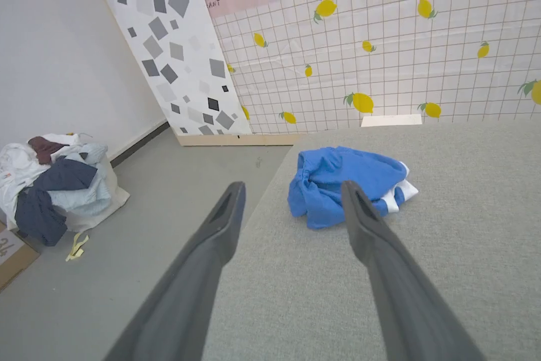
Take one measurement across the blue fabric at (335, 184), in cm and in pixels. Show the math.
Actual size ≈ 15.2 cm
Edge pixels: (288, 193), (406, 173)
Size in pixels = sqrt((406 - 288)^2 + (193 - 173)^2) = 120 px
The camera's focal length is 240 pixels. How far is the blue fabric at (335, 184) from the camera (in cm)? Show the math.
Depth = focal length * actual size / size in pixels = 240 * 15.2 / 120 = 30.4 cm
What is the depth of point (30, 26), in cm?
111.6
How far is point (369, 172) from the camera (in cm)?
31.0
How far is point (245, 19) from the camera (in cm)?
93.2
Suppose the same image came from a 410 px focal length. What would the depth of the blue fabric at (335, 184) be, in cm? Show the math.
Depth = focal length * actual size / size in pixels = 410 * 15.2 / 120 = 51.9 cm
